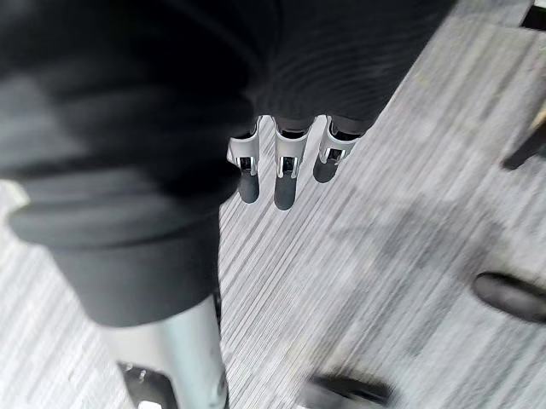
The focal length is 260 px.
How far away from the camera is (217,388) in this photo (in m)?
0.070

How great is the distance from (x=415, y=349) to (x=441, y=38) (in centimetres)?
64.4

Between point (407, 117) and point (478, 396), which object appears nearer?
point (478, 396)

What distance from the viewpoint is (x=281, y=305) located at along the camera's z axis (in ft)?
1.946

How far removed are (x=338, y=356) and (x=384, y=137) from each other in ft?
1.557

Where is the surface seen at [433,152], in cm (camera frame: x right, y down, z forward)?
(33.8, -12.9, 52.2)

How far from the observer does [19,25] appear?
3.1 centimetres

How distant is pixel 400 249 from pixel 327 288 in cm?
17.0

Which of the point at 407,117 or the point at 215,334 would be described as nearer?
the point at 215,334

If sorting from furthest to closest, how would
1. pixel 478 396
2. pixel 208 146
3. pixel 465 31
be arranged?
pixel 465 31 > pixel 478 396 > pixel 208 146

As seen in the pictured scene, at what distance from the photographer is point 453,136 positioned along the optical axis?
0.513 meters

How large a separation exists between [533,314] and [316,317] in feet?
1.189

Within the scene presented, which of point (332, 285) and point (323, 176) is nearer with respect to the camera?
point (323, 176)

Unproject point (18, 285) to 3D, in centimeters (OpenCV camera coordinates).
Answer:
(-106.5, 29.7, 109.5)

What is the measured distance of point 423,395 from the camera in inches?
18.67

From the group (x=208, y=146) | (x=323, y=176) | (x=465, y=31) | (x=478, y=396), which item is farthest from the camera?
(x=465, y=31)

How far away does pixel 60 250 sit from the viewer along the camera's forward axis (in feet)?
0.165

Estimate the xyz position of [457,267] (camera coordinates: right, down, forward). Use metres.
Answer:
(0.356, 0.097, 0.481)

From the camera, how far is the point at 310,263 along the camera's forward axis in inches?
22.92

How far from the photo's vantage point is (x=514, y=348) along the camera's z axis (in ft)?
1.426

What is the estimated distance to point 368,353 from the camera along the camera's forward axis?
51.4cm

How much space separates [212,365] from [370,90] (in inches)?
3.28

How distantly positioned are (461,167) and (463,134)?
0.068 metres
